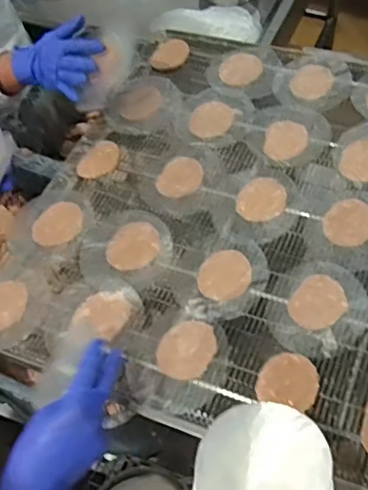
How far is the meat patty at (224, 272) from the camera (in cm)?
70.2
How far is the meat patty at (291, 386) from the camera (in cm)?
62.2
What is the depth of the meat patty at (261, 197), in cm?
75.8
